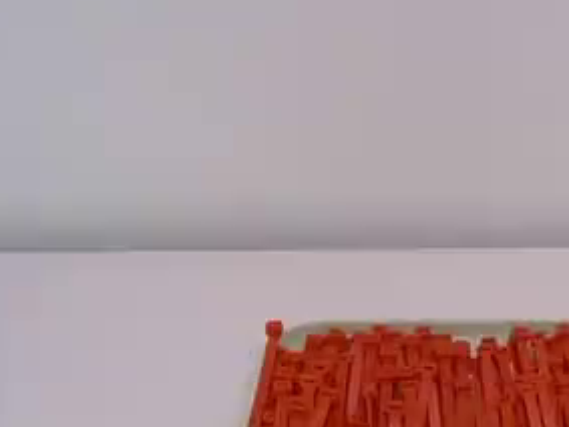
Seen from the camera, the point at (x=67, y=127) lies at a depth of 59 cm.
The range from the camera to the point at (x=467, y=327) is 45 cm.
From the lens, the point at (x=37, y=1) is about 55 cm away.
Taking depth into account, the point at (x=517, y=297) and the point at (x=37, y=1) are 36 cm apart.
Comparing how far the point at (x=517, y=297) and the point at (x=527, y=248) are from the camera, the nearer is the point at (x=517, y=297).
The point at (x=503, y=31) has a depth from the camera of 52 cm.
